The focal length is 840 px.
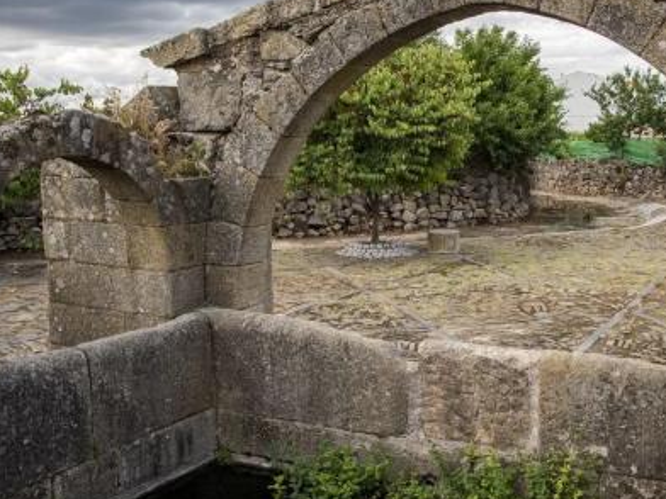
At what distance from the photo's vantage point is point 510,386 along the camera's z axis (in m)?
4.34

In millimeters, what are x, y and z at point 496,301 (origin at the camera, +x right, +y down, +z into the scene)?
(1817, 570, 9217)

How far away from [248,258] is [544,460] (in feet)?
9.06

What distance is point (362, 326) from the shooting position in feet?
26.5

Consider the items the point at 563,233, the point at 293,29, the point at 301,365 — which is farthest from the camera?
the point at 563,233

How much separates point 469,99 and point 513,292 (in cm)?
479

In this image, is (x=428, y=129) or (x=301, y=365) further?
(x=428, y=129)

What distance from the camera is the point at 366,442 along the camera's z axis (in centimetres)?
480

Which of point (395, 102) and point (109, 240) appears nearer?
point (109, 240)

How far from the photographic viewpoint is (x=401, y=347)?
15.9ft

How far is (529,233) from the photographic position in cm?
1560

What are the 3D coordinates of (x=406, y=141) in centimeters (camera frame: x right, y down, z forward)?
(109, -159, 1222)

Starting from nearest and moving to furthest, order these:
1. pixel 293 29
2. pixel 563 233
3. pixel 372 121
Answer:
pixel 293 29 < pixel 372 121 < pixel 563 233

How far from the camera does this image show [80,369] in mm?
4512

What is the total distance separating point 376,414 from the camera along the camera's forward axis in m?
4.76

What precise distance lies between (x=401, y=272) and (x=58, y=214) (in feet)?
19.1

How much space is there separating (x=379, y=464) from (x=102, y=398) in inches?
61.3

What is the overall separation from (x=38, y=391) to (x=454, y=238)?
952 centimetres

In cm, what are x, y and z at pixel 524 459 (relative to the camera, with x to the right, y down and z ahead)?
(98, 107, 429)

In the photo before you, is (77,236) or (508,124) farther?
(508,124)

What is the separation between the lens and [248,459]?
17.6 feet

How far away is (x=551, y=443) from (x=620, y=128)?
21.9 meters

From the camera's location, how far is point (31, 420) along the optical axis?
14.0 feet
